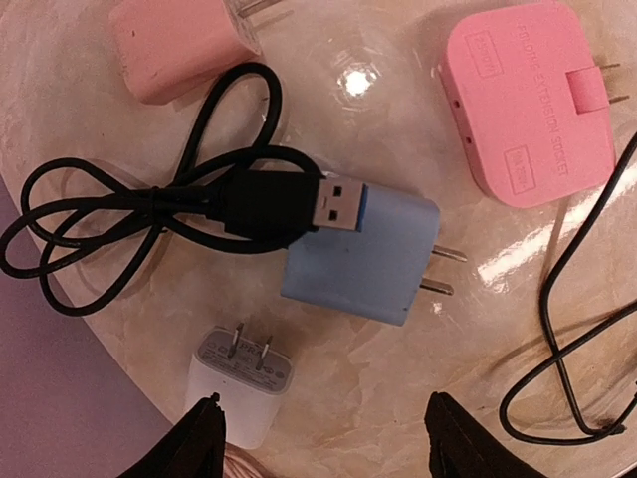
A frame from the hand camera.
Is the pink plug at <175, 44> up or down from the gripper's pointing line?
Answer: up
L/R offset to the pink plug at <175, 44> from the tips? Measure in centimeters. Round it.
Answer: 5 to the left
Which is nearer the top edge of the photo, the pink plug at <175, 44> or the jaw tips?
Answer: the pink plug at <175, 44>
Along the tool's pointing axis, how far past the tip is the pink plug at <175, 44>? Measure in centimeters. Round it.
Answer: 5
